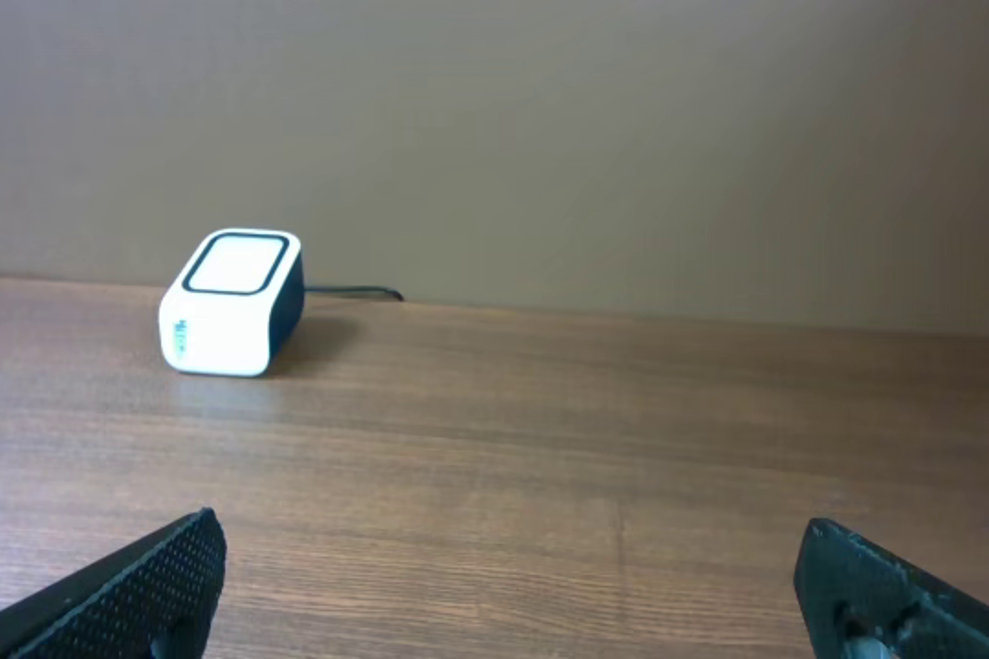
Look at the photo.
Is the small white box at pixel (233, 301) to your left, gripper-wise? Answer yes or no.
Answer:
Yes.
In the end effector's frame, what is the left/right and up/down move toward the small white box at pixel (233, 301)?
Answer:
Left by 22.4 centimeters, then down by 10.6 centimeters.
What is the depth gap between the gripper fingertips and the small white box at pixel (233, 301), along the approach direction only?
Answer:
36.4 centimeters.
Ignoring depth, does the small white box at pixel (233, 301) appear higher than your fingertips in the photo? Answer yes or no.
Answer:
Yes.
